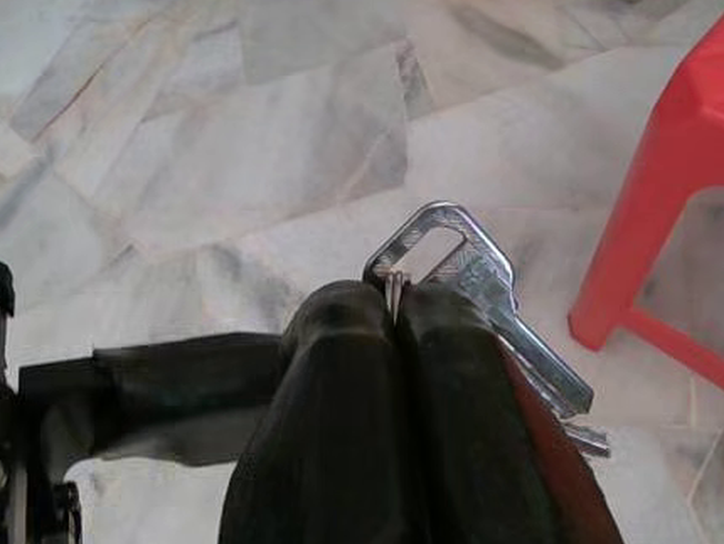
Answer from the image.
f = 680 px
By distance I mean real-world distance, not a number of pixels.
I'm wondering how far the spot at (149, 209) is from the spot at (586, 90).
29.8 in

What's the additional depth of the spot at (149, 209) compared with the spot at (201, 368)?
41.0 in

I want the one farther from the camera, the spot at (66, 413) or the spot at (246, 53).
the spot at (246, 53)

